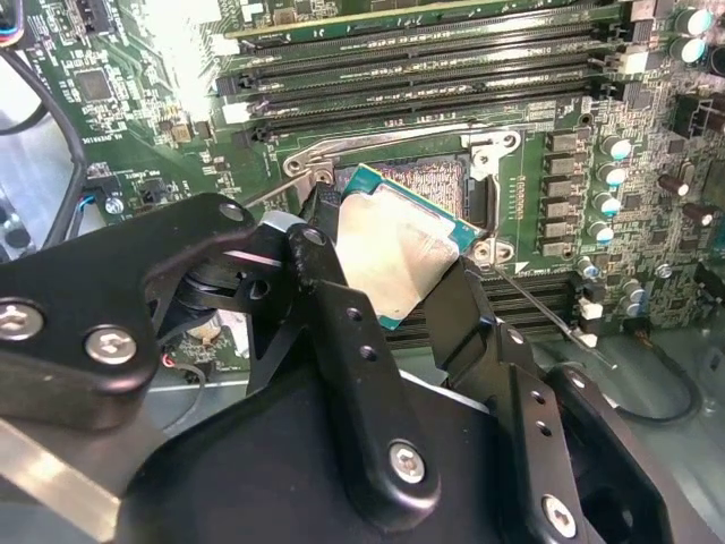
> How much distance separates the camera from the point at (538, 266) in inches?
Estimated at 8.9 inches.
> Compute the depth of the point at (582, 32) in camera coordinates. (Unit: inches)
About 6.6 inches from the camera.
> Checking: how far is the point at (637, 307) from my camera right now in inches?
Around 9.1 inches.
> Work out how far the point at (721, 432) is from the camera's viewpoint. (Unit: inches)
Roughly 7.7 inches from the viewpoint.
> ok so the point at (239, 315) and the point at (404, 51), which one is further away from the camera in this shot
Looks like the point at (239, 315).
